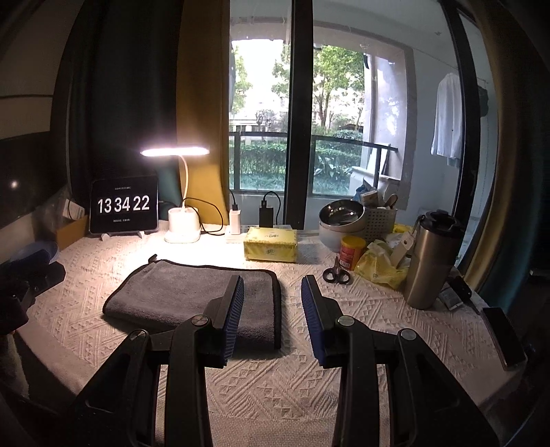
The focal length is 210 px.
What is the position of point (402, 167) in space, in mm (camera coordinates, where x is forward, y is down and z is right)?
(1923, -613, 1399)

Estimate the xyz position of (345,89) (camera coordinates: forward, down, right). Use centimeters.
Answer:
(204.3, -161.7, 87.7)

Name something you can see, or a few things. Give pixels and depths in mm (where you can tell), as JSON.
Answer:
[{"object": "phone", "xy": [504, 335]}, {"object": "steel tumbler", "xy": [430, 261], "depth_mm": 270}, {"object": "red can", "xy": [352, 253], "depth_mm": 430}]

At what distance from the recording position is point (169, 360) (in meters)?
0.053

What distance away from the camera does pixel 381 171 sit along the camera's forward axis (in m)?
2.181

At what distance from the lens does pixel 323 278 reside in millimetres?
414

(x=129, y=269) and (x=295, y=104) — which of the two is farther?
(x=295, y=104)

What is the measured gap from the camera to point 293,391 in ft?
0.619

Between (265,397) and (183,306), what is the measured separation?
19.6 centimetres

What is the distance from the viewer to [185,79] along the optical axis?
1.419 feet

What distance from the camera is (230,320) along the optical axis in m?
0.081

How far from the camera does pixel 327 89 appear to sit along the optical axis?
206.0 centimetres

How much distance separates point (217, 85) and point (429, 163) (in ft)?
7.655

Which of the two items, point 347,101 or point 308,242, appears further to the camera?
point 347,101

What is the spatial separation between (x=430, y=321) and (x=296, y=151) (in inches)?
23.96

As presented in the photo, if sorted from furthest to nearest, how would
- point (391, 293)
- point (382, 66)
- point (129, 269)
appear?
point (382, 66), point (129, 269), point (391, 293)

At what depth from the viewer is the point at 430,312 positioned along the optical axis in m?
0.284

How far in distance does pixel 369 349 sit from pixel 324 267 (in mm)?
412
